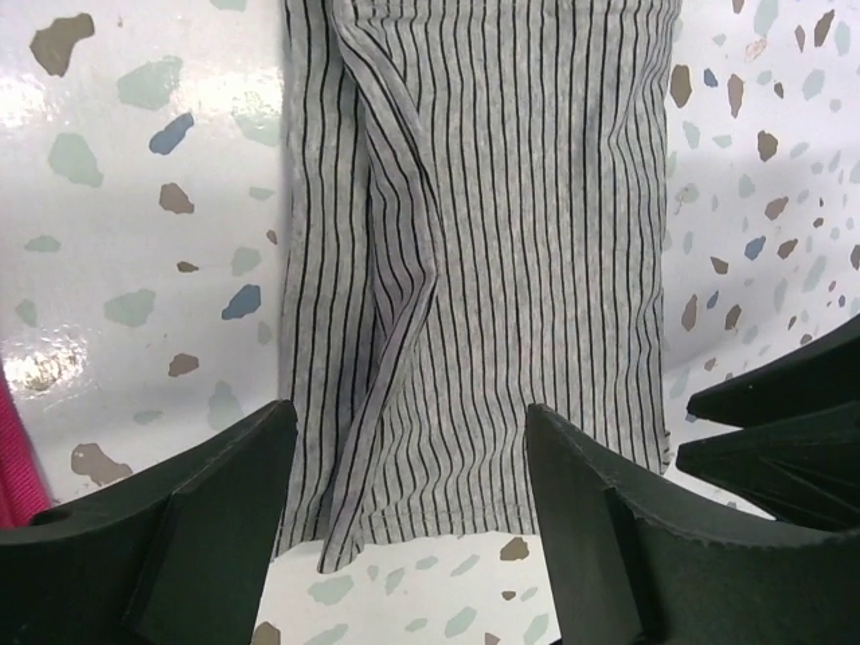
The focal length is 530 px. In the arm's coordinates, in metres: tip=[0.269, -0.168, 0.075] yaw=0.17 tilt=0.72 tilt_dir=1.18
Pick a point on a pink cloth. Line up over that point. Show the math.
Pink cloth: at (22, 491)
Going straight down, the gripper lands at: (345, 351)
Error right in the picture ≈ -0.108 m
Error up in the picture ≈ -0.031 m
Picture right, in the arm's axes = (cos(yaw), sin(yaw)) = (cos(0.17), sin(0.17)) = (0.986, 0.169)
Picture up, in the arm's axes = (-sin(yaw), cos(yaw)) = (-0.169, 0.986)
Move = error right × picture right + error up × picture up = -0.108 × (0.986, 0.169) + (-0.031) × (-0.169, 0.986) = (-0.101, -0.049) m
Goal = tip + move = (0.269, -0.168) + (-0.101, -0.049) = (0.168, -0.217) m
Length of the move = √((-0.101)² + (-0.049)²) = 0.112 m
Lined up before the move (within 0.02 m)? 0.112 ≥ 0.02, so no
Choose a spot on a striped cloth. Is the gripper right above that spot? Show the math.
Striped cloth: at (476, 144)
Going straight down, the gripper lands at: (345, 351)
Error right in the picture ≈ 0.056 m
Error up in the picture ≈ 0.080 m
Picture right, in the arm's axes = (cos(yaw), sin(yaw)) = (cos(0.17), sin(0.17)) = (0.986, 0.169)
Picture up, in the arm's axes = (-sin(yaw), cos(yaw)) = (-0.169, 0.986)
Move = error right × picture right + error up × picture up = 0.056 × (0.986, 0.169) + 0.080 × (-0.169, 0.986) = (0.042, 0.088) m
Goal = tip + move = (0.269, -0.168) + (0.042, 0.088) = (0.311, -0.080) m
Length of the move = √(0.042² + 0.088²) = 0.098 m
Lined up (within 0.02 m)? 0.098 ≥ 0.02, so no
